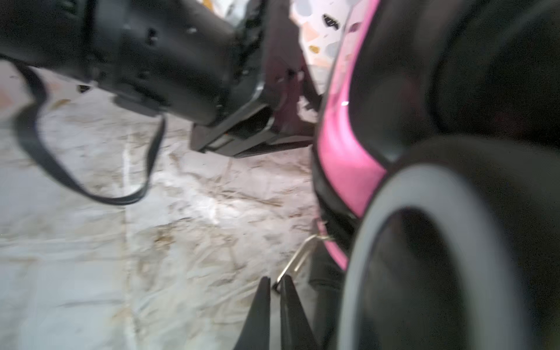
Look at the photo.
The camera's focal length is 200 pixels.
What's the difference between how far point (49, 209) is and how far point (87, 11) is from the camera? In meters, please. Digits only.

0.16

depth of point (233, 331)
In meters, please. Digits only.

0.06

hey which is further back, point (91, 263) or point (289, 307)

point (91, 263)

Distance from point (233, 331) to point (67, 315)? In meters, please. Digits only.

0.21

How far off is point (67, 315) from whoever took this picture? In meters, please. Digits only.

0.17

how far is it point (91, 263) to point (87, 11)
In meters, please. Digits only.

0.22

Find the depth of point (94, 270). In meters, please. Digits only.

0.19

